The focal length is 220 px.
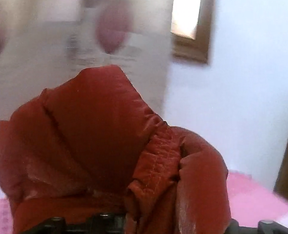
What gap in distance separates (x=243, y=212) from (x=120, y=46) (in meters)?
0.482

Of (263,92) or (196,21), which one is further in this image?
(263,92)

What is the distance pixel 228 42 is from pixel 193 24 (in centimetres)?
13.7

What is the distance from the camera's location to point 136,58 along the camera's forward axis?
0.519m

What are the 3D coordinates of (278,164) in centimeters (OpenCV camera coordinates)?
(59.3, 19.3, 84.7)

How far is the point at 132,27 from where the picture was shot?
1.616ft

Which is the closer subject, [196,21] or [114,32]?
[114,32]

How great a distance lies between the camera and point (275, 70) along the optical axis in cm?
73.6

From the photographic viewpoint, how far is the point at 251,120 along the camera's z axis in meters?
0.735

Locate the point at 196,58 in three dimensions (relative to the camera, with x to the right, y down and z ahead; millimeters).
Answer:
(144, -167, 608)

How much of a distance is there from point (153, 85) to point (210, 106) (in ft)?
0.677

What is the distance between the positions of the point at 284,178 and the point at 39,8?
112.4 centimetres

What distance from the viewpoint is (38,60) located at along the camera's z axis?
1.393 ft

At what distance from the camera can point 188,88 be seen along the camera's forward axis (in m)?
0.623

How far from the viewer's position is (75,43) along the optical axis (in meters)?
0.442

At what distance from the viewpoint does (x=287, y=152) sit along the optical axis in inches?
33.29

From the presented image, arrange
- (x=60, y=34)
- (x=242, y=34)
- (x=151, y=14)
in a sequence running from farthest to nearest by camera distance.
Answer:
1. (x=242, y=34)
2. (x=151, y=14)
3. (x=60, y=34)
